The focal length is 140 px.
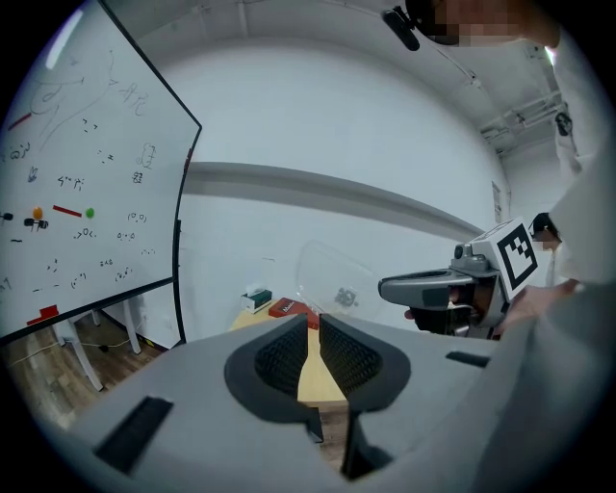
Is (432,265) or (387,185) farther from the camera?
(432,265)

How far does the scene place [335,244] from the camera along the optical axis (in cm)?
87.9

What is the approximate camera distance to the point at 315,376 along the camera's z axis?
0.35m

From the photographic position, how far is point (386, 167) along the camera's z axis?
2.413 feet

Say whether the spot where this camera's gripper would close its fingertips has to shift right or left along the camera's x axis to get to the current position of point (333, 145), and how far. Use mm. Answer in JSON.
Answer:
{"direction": "right", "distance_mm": 120}

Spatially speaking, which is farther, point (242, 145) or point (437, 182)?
point (437, 182)

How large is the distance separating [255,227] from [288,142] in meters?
0.51

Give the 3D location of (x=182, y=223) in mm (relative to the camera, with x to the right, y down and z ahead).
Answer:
(-823, -139, 758)

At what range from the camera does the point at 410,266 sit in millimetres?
965

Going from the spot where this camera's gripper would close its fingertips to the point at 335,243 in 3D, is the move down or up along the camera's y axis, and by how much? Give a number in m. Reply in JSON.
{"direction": "up", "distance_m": 0.067}

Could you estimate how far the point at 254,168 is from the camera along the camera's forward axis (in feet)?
2.31

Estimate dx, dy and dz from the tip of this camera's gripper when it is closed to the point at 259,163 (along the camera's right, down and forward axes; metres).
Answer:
(-0.260, -0.466, 0.542)

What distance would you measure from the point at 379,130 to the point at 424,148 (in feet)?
1.33

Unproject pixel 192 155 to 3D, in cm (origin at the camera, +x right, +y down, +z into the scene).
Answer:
(-65.1, -49.8, 59.6)

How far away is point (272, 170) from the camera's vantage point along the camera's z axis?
0.72m

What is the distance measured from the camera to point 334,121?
0.69 meters

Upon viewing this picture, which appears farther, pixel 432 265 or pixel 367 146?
pixel 432 265

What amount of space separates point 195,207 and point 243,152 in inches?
18.24

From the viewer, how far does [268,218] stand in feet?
2.71

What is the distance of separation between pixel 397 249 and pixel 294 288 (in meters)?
0.75

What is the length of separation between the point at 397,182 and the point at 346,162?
0.33 meters

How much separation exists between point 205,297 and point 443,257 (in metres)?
1.88

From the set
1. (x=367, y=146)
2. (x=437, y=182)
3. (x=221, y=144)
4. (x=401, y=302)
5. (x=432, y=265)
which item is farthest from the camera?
(x=432, y=265)

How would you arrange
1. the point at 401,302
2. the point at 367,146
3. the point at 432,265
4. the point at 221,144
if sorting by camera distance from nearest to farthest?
the point at 401,302, the point at 221,144, the point at 367,146, the point at 432,265

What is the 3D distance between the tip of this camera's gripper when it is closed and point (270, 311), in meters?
0.63

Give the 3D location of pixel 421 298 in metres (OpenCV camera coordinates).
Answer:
(0.117, 0.057, 0.126)

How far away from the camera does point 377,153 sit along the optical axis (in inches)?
28.57
